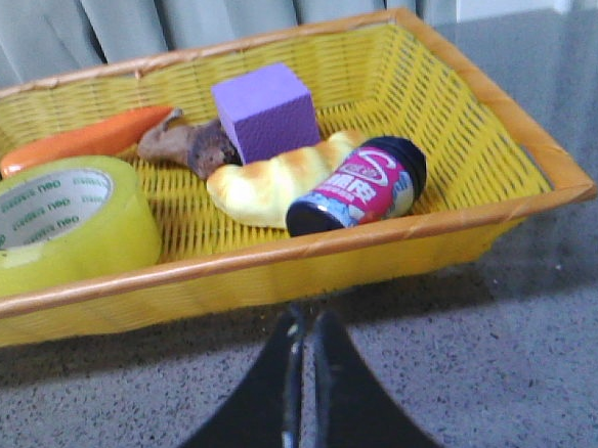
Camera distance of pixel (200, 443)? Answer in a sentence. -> It's 6.8 cm away.
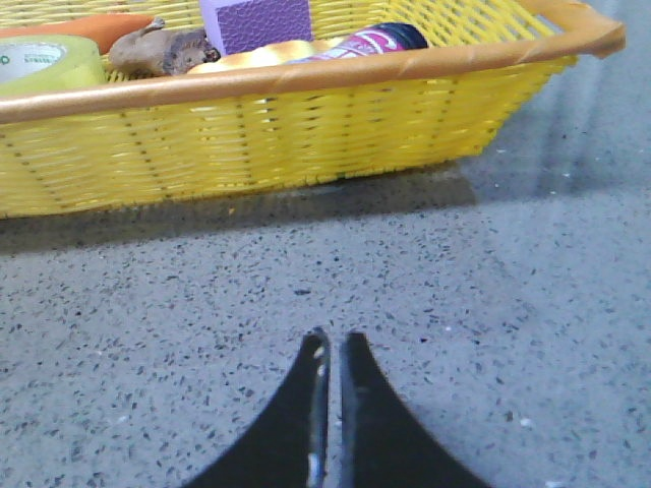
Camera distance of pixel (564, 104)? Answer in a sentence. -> It's 31.5 cm away.
